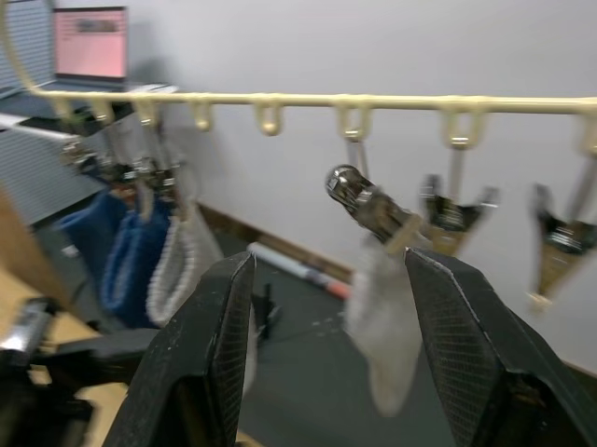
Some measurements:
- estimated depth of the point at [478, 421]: 66 millimeters
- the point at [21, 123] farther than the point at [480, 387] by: 836 millimeters
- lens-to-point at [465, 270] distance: 80 millimeters
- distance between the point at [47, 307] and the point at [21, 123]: 946 millimeters
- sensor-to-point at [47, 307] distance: 199 millimeters
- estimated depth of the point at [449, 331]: 77 millimeters
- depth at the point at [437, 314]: 84 millimeters
